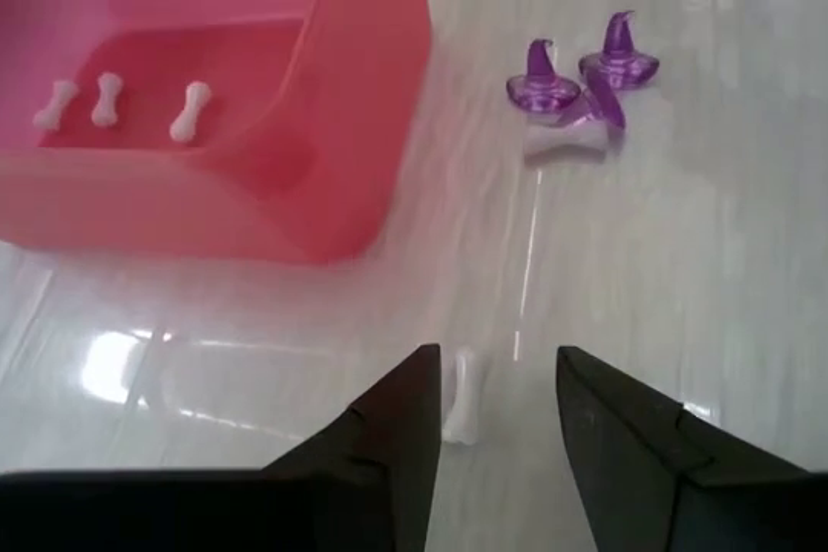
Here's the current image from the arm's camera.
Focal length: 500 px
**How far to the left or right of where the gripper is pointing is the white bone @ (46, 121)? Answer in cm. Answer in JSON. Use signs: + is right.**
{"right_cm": -18.2}

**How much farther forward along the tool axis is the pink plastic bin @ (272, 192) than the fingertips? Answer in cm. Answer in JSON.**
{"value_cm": 0.9}

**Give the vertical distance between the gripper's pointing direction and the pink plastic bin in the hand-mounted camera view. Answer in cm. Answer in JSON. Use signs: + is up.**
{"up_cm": 3.7}

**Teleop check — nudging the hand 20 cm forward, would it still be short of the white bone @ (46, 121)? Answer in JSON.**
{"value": false}

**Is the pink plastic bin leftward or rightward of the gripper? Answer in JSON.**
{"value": "left"}

